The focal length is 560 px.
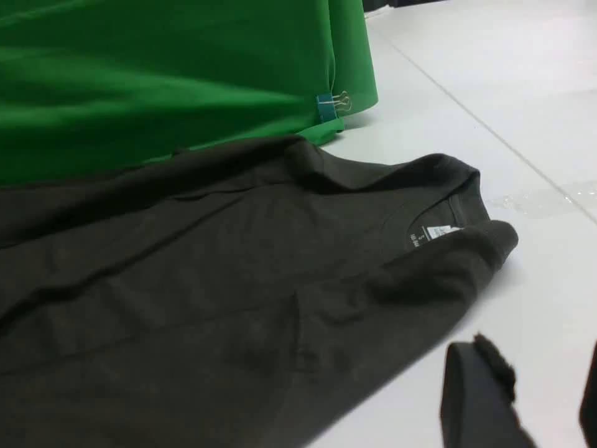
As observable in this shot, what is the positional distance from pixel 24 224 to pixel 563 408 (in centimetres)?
52.0

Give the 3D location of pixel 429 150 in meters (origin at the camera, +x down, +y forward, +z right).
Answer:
(-0.083, 0.633, 0.148)

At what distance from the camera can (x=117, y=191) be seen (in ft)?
1.928

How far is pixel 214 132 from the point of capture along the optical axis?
26.84 inches

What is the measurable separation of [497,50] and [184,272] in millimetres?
725

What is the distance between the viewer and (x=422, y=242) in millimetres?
470

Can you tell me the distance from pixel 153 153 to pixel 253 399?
0.417m

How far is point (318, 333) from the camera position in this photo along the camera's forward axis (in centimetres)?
39.0

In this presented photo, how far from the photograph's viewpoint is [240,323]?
0.413 meters

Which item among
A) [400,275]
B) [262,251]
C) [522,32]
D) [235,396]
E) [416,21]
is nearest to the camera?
[235,396]

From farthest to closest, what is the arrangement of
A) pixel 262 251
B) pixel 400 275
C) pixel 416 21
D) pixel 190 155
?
pixel 416 21, pixel 190 155, pixel 262 251, pixel 400 275

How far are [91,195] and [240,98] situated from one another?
20.2cm

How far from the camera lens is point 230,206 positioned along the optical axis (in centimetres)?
57.8

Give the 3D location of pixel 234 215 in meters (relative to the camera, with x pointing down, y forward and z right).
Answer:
(-0.008, 0.557, -0.063)

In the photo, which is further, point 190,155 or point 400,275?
point 190,155

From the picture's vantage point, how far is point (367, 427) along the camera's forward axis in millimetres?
313

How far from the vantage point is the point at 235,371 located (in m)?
0.371

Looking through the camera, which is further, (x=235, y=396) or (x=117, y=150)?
(x=117, y=150)

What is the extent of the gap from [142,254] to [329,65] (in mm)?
318

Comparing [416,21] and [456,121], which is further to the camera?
[416,21]

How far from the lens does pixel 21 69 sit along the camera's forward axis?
0.642m

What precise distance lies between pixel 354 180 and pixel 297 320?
0.216m

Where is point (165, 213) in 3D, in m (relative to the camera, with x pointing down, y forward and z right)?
(-0.011, 0.580, -0.135)
